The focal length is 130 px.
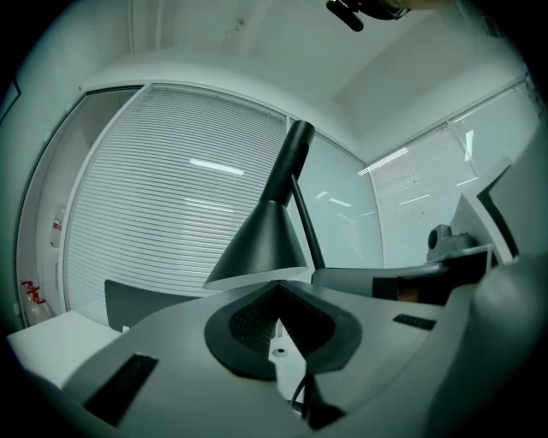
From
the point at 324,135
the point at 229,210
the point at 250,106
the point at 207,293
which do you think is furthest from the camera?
the point at 324,135

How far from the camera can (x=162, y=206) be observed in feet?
1.543

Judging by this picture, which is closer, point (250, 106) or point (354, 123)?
point (250, 106)

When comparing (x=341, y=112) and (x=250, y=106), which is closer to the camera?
(x=250, y=106)

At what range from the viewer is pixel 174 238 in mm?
471

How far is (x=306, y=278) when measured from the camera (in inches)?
27.86

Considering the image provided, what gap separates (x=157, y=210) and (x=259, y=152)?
2.139 feet

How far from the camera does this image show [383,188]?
4.111 feet

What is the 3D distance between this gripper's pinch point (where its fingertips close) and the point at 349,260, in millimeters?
1018

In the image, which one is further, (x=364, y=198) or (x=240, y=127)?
(x=364, y=198)

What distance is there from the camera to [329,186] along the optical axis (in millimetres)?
980

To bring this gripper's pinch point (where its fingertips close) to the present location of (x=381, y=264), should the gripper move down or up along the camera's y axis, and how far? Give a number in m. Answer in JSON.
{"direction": "down", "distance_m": 0.452}

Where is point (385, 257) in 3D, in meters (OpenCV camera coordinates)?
(1.233, 0.442, 1.150)

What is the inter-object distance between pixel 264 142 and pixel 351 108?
2100 mm

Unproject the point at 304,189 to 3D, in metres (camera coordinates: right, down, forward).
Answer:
(0.199, -0.198, 0.855)

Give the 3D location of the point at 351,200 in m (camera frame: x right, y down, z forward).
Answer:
(0.700, -0.165, 1.080)

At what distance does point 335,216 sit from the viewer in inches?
36.65

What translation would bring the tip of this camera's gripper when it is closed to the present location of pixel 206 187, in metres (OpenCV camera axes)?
(-0.344, -0.205, 0.473)

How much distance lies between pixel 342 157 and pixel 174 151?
1443mm

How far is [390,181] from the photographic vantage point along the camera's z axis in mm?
1174

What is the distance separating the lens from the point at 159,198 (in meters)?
0.470

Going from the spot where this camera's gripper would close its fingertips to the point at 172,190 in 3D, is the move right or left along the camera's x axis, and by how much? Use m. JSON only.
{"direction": "left", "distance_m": 0.487}

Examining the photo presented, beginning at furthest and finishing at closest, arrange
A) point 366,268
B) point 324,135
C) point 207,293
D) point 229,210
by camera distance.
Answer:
point 324,135
point 366,268
point 229,210
point 207,293

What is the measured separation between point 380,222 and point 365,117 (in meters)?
1.587

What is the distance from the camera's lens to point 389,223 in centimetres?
116.8

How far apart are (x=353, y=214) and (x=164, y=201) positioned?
1320mm

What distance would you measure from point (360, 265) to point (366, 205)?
2.098ft
